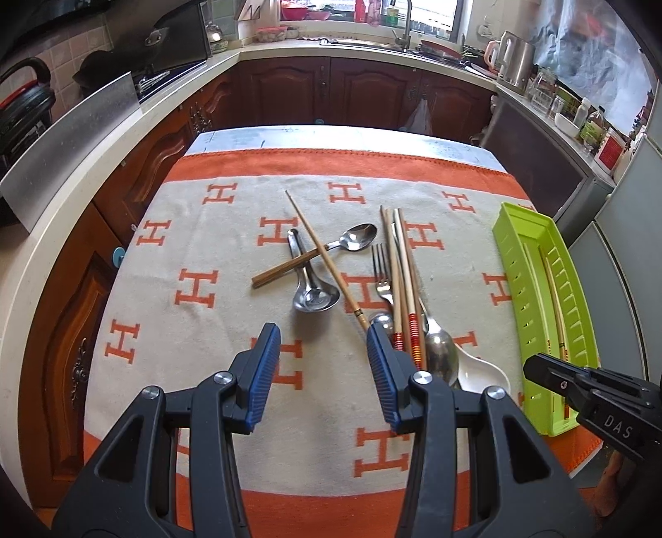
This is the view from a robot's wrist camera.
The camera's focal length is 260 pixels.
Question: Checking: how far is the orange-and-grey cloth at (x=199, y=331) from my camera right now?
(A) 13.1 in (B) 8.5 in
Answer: (B) 8.5 in

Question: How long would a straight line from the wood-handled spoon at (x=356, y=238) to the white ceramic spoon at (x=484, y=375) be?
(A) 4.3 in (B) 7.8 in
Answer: (B) 7.8 in

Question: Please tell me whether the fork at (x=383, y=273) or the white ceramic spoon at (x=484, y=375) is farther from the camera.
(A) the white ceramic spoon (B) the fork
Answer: (B) the fork

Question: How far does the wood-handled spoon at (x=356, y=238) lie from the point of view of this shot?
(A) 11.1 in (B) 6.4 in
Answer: (A) 11.1 in

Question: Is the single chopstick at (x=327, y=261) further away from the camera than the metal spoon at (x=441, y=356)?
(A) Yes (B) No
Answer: (A) Yes

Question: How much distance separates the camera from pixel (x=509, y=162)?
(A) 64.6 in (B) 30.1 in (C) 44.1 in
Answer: (B) 30.1 in

